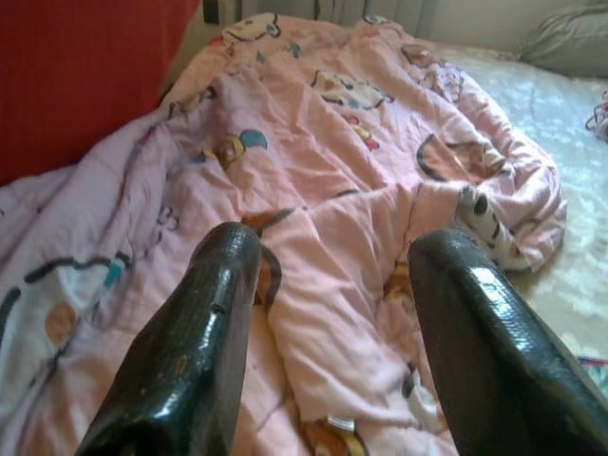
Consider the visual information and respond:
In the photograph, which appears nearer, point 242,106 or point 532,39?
point 242,106

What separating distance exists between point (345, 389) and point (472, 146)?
0.573m

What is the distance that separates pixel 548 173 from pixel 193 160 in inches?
22.01

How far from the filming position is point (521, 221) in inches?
20.80

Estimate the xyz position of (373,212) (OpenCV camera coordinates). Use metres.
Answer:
(0.075, -0.018, 0.416)

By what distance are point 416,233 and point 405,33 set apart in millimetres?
956

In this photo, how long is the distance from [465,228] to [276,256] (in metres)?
0.244

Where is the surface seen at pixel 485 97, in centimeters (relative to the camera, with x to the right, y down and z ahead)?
(40.0, -28.9, 83.4)

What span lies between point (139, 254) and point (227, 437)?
1.240ft

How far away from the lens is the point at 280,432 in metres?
0.268

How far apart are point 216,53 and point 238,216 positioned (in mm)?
664

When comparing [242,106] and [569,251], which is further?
[242,106]

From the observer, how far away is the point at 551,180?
0.597 metres

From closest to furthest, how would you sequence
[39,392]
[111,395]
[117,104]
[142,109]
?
[111,395], [39,392], [117,104], [142,109]

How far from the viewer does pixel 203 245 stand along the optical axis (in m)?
0.095

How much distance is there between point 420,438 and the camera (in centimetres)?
30.2

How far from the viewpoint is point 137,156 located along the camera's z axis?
51.6 cm

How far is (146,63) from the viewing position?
538 millimetres

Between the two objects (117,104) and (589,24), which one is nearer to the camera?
(117,104)

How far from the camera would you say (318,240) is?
371 millimetres

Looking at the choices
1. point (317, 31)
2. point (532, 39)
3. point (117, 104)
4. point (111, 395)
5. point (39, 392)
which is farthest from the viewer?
point (532, 39)

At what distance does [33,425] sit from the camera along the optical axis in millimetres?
291

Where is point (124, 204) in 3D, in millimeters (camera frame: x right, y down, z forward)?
(-203, -27, 434)
